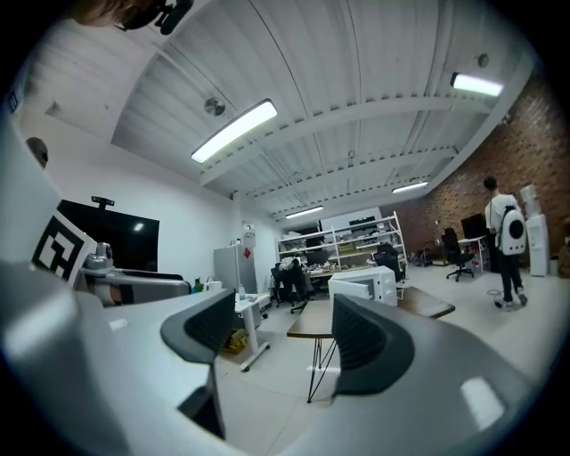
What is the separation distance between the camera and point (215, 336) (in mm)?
68

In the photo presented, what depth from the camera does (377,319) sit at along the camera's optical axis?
55 mm

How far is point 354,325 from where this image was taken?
2.55 inches

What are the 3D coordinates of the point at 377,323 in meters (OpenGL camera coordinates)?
(0.050, -0.055, -0.054)

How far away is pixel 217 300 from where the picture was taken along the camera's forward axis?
0.252ft

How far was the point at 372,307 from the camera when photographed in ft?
0.211

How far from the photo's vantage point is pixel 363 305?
0.068 meters

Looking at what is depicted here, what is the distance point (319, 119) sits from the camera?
6.006 ft

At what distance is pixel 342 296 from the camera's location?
8.4 cm

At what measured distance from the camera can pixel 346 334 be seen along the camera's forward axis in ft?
0.227
